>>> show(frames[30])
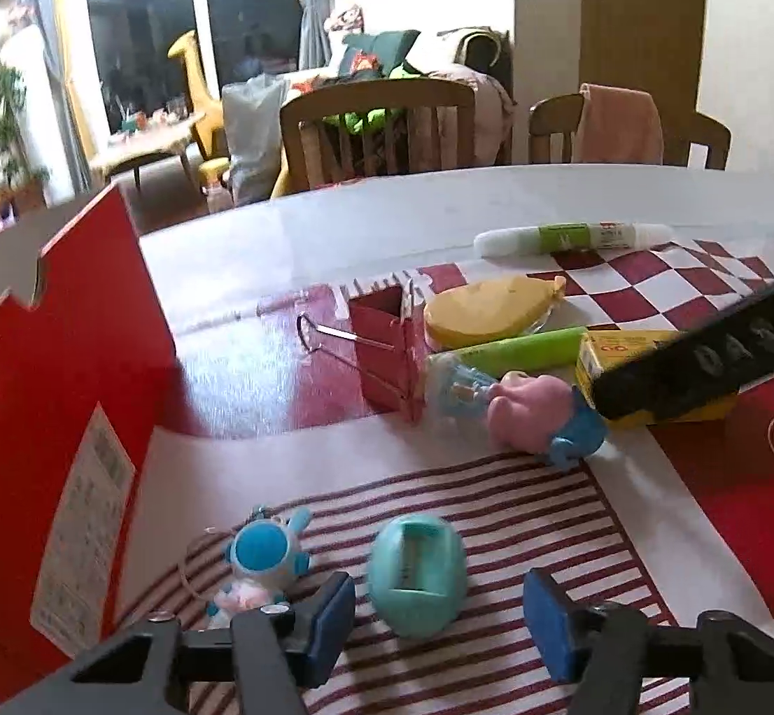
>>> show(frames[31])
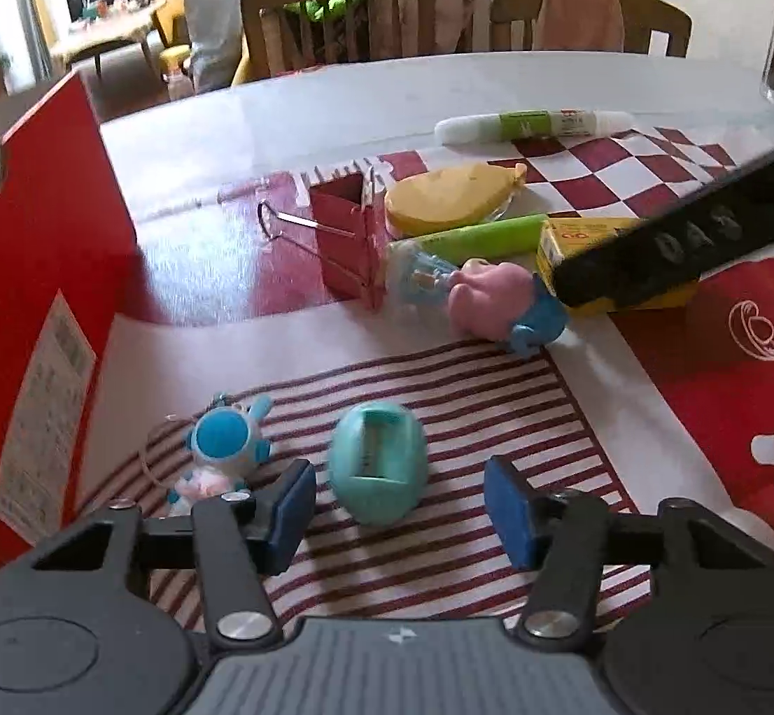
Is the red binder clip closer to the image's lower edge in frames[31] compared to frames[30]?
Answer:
no
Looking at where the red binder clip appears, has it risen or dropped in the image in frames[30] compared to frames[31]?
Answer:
dropped
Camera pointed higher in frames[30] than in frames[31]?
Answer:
yes
